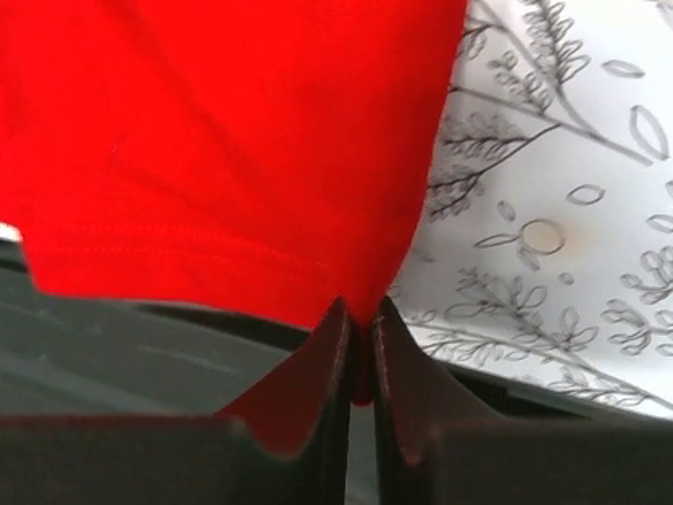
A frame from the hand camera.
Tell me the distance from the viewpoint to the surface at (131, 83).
141mm from the camera.
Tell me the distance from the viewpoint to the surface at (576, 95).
111mm from the camera.
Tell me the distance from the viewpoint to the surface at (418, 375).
96mm from the camera.
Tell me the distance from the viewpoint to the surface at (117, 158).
155mm from the camera.
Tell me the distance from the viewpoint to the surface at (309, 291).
159mm from the camera.
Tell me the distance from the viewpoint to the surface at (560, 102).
113mm from the camera.
